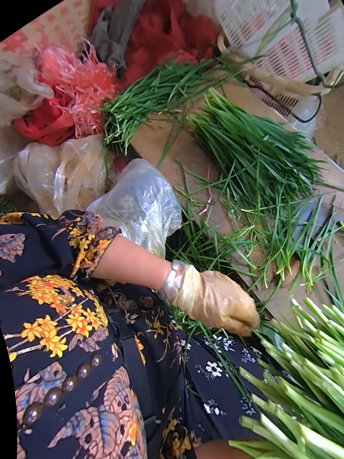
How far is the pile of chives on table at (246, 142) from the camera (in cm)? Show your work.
Edges: (189, 117), (316, 182)
Real size ≈ 40.3 cm
Size in pixels = sqrt((316 - 189)^2 + (182 - 117)^2) = 143 px
Focal length ≈ 160 px
Depth = focal length * real size / size in pixels = 160 * 40.3 / 143 = 45.1 cm
